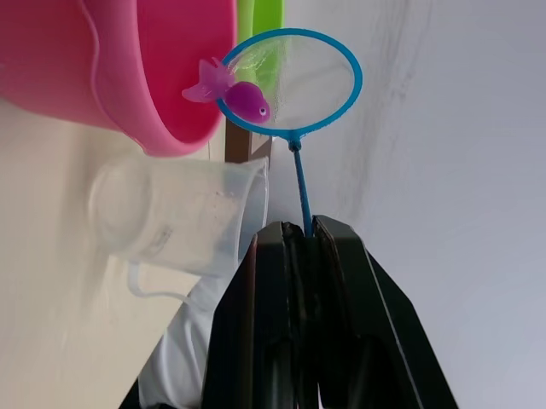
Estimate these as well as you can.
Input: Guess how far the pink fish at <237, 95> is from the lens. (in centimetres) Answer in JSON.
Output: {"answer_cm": 16.4}
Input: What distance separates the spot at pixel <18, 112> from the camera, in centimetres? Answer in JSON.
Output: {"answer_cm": 16.5}
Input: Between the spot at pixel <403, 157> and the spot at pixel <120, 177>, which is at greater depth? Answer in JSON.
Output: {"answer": "spot at pixel <403, 157>"}
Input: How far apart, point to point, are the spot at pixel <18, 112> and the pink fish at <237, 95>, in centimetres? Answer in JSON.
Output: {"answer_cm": 11.1}
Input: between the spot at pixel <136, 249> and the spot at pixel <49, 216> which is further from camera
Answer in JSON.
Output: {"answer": "spot at pixel <136, 249>"}
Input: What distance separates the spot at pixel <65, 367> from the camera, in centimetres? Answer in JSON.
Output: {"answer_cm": 24.3}
